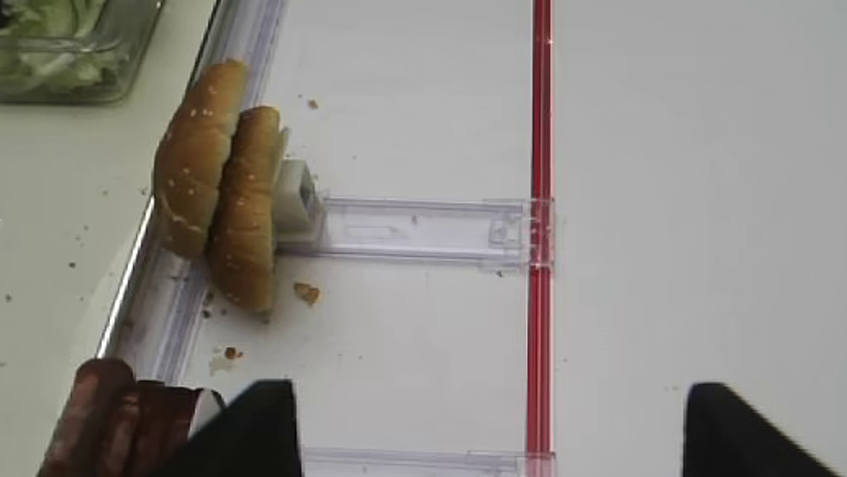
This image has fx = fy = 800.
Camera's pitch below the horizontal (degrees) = 57
